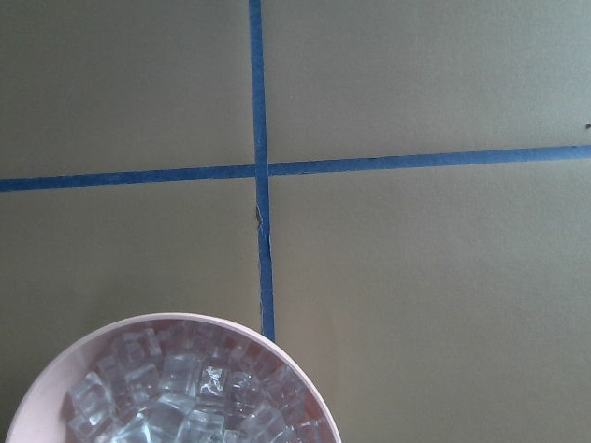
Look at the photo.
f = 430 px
> Depth estimate for the ice near (183, 399), please. Report lengths in cm. A rough figure will do.
28 cm
> Depth estimate for point (36, 48), please. Report lengths in cm. A rough figure will do.
36 cm
> Depth estimate for point (119, 176), please. Report lengths in cm. A rough figure will do.
36 cm
> Depth estimate for point (425, 96), please. Report lengths in cm. A rough figure will do.
35 cm
> Depth estimate for point (559, 341), please. Report lengths in cm. A rough figure will do.
34 cm
> Depth estimate for point (205, 276), please. Report lengths in cm. A rough figure will do.
35 cm
> Tell me how far into the scene point (581, 427) sits, measured from the camera. Report lengths in cm. A rough figure will do.
33 cm
> What is the distance between point (28, 271) and the ice near (183, 399), measured point to point in cm? A rough figure will do.
18 cm
